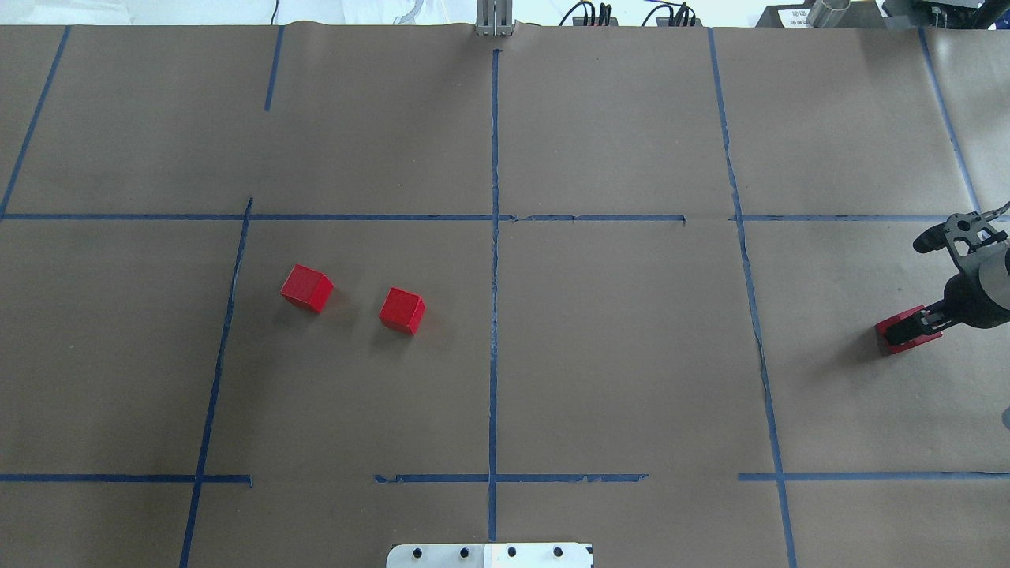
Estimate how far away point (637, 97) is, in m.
0.98
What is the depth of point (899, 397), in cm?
79.6
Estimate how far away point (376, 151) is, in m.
0.94
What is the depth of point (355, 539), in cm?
72.9
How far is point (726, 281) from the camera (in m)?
0.86
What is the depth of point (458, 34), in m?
1.03
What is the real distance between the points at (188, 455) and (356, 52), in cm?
73.0
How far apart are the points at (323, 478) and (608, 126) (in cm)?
72.3
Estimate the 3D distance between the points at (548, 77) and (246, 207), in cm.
56.3
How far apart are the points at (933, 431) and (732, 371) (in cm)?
29.0
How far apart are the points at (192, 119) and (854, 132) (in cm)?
115.7
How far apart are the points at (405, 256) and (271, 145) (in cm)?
31.5
